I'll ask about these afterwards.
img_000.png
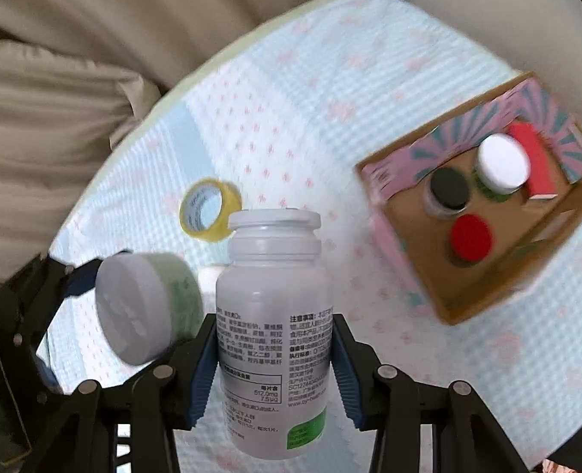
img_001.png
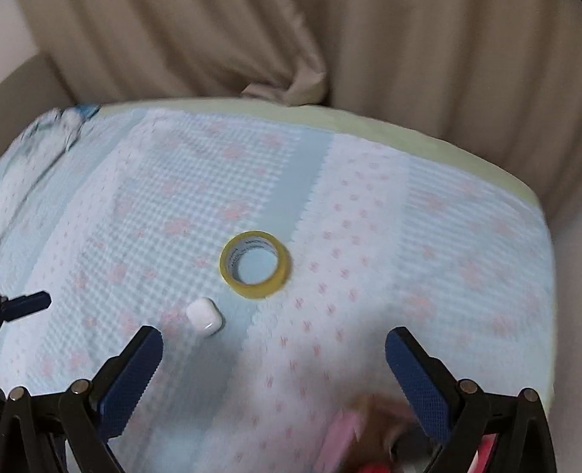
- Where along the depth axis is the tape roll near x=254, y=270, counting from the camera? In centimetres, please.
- 39.3 cm
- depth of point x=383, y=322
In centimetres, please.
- 34.2 cm
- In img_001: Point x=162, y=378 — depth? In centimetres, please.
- 30.4 cm
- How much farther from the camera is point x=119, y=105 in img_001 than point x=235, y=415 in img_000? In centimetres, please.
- 65.8 cm
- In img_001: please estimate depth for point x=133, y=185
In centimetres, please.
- 50.3 cm
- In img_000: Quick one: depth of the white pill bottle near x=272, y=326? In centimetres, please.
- 8.7 cm
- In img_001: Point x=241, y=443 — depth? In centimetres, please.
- 25.9 cm
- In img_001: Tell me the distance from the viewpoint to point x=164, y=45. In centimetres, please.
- 56.0 cm
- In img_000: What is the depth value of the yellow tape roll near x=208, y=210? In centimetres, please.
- 41.5 cm
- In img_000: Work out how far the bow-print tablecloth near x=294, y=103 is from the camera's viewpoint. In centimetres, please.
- 40.8 cm
